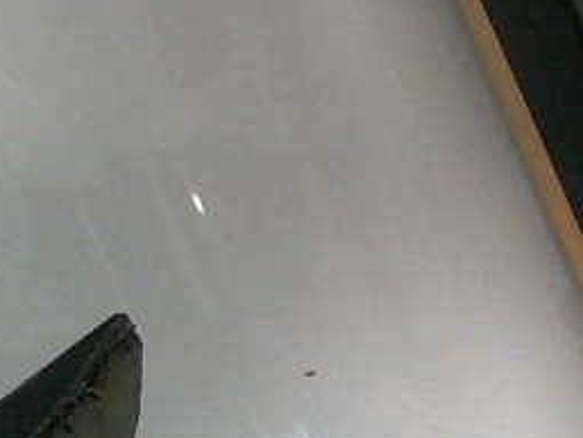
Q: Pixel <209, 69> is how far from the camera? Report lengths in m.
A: 0.238 m.
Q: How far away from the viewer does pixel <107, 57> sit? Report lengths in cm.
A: Roughly 23.0 cm from the viewpoint.
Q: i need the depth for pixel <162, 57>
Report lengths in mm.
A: Around 234 mm.
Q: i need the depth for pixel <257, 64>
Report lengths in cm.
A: Depth: 24.2 cm.
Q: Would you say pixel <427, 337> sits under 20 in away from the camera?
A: yes
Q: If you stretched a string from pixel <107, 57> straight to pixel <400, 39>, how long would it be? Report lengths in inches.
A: 3.2 in or so.
